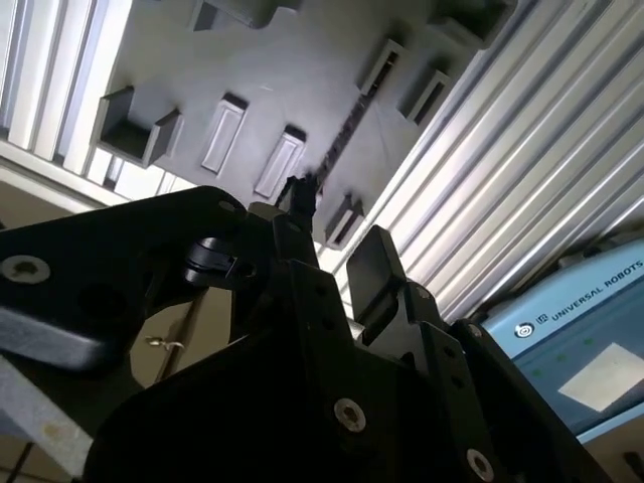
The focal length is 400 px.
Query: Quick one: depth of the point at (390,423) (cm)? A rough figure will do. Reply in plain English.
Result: The depth of the point at (390,423) is 7 cm.
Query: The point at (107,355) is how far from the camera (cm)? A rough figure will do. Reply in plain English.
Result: The depth of the point at (107,355) is 6 cm.
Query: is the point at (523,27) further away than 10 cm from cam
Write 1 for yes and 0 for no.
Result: 1
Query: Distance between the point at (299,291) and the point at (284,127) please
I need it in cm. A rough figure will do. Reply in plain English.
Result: The segment joining the point at (299,291) and the point at (284,127) has a length of 22 cm.
